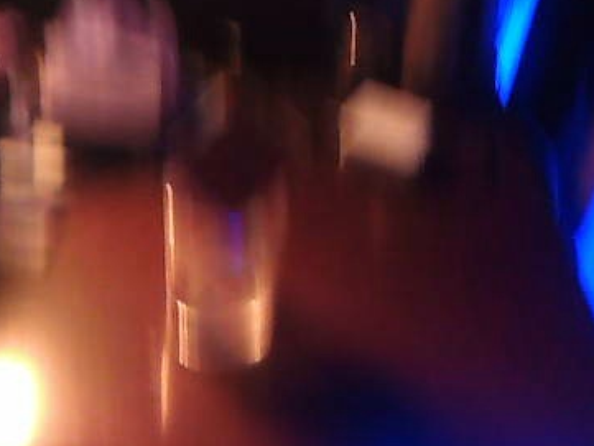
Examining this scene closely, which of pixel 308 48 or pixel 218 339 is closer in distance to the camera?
pixel 218 339

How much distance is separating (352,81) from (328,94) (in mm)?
39

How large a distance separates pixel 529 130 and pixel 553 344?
0.35 meters

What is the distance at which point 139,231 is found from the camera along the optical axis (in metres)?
0.59

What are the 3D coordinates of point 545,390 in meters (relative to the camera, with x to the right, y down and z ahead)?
(0.168, 0.113, 0.499)

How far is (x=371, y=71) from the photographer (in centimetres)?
83.9

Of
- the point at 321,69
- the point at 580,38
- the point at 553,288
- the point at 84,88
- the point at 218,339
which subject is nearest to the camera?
the point at 218,339

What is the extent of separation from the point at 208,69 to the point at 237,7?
153mm

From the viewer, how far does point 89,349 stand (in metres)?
0.48

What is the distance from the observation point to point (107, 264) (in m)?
0.55

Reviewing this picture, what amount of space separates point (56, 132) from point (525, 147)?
1.543ft

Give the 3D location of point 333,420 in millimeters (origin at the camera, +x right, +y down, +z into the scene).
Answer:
(22, 122, 459)

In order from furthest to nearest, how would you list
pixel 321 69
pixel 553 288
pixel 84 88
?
pixel 321 69 > pixel 84 88 > pixel 553 288

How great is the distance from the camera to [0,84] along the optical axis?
2.363 ft

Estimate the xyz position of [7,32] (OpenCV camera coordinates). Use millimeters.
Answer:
(-292, -193, 769)

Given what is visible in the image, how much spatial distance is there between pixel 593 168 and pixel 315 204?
1.083ft

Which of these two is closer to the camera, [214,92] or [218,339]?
[218,339]

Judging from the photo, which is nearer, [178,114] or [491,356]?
[491,356]

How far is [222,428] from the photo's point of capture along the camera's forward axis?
0.45m

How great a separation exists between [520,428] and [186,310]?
22.9cm

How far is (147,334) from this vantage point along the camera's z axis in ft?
1.64

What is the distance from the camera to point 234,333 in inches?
19.71

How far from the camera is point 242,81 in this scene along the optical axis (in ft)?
2.71
